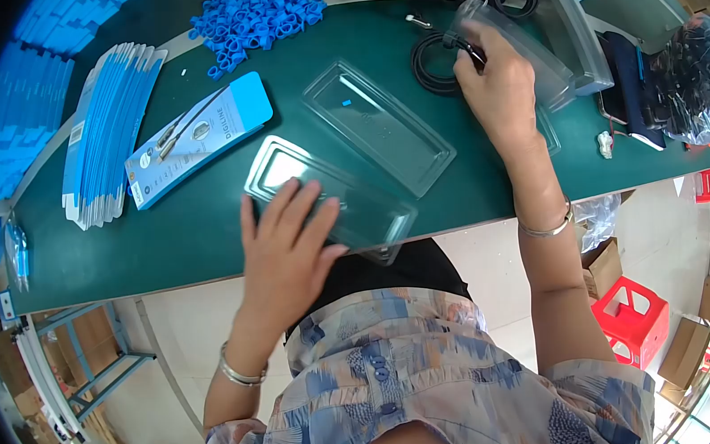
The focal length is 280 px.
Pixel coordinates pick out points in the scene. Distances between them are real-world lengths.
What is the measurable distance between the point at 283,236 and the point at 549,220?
0.255 meters

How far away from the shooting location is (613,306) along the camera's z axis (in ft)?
3.338

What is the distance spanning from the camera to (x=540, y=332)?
24.9cm

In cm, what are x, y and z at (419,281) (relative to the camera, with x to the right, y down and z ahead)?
(9.6, 8.8, 39.7)

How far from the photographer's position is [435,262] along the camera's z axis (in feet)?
1.519

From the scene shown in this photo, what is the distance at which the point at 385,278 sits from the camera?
400mm

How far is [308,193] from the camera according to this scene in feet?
0.825

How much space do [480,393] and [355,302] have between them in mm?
230

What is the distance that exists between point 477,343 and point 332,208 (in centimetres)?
18.3

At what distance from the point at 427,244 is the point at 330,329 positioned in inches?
9.48

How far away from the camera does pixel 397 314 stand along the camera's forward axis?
359 mm

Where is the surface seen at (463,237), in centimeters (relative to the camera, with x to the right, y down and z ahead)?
(43.1, 5.9, 103.2)

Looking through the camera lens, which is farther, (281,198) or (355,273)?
(355,273)

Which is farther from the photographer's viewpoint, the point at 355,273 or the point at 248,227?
the point at 355,273

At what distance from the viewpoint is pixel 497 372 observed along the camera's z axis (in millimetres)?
179

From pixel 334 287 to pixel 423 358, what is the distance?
221 millimetres

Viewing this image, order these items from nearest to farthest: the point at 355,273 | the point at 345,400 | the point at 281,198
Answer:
the point at 345,400 → the point at 281,198 → the point at 355,273

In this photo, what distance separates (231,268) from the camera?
0.278 meters

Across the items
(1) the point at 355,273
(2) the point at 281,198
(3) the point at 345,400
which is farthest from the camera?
(1) the point at 355,273

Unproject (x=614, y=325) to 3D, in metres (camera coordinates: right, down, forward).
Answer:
(1.371, 0.542, 0.879)

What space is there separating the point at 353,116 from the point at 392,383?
25.7 centimetres

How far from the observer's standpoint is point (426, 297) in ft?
1.236
